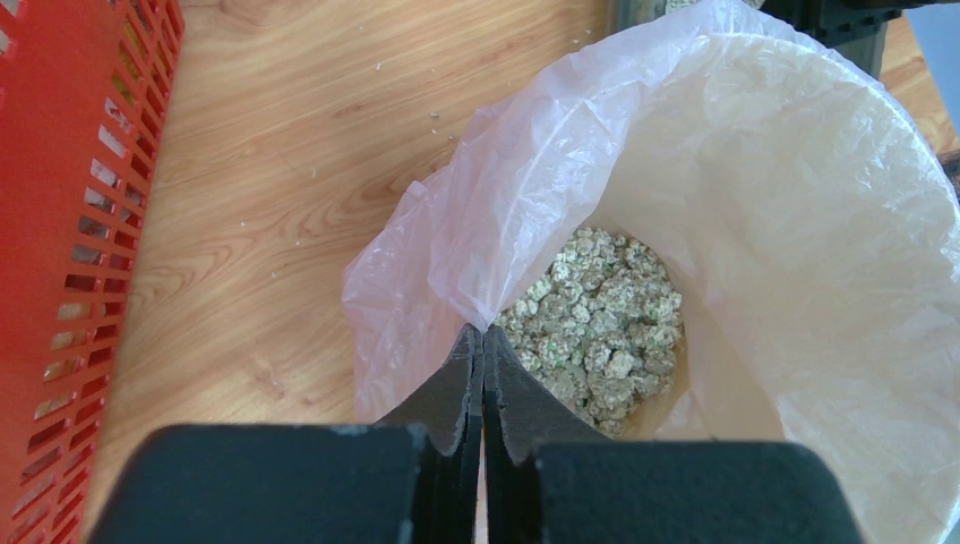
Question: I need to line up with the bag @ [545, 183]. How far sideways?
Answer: Right 1.9 centimetres.

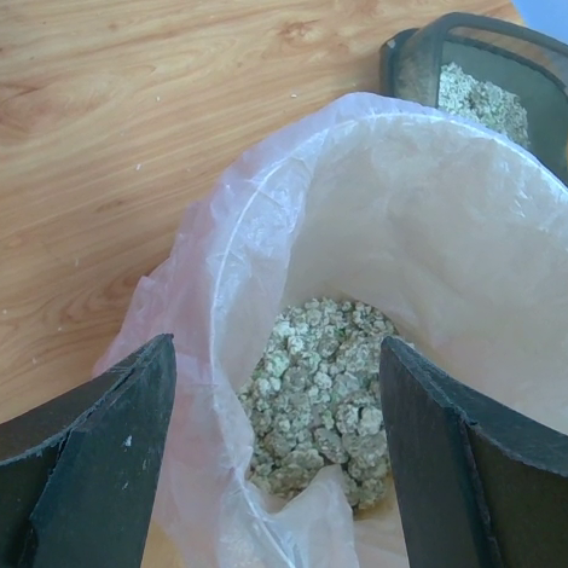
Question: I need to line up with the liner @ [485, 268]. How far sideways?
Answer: Right 12.8 centimetres.

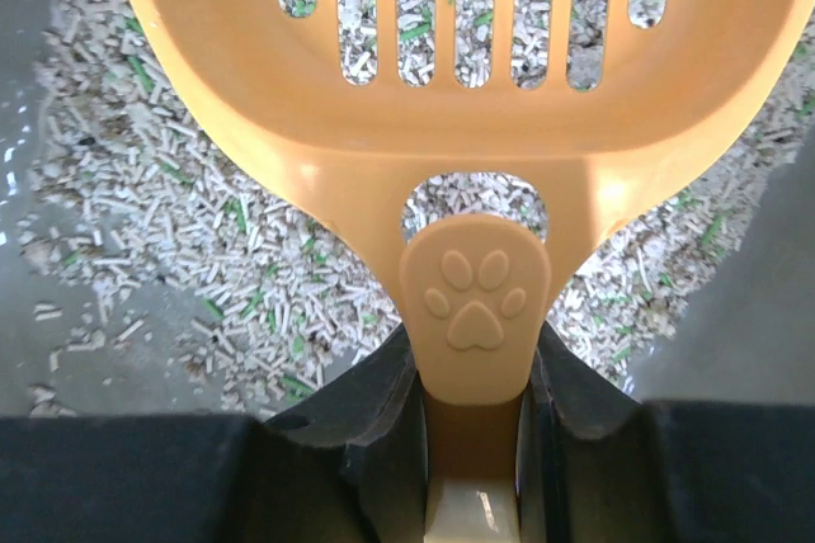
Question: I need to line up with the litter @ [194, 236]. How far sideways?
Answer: Left 7.9 centimetres.

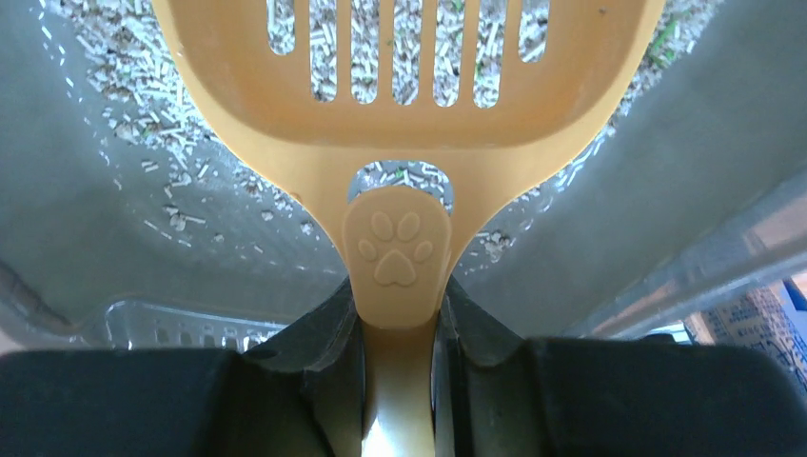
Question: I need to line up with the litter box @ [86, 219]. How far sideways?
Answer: Left 13.6 centimetres.

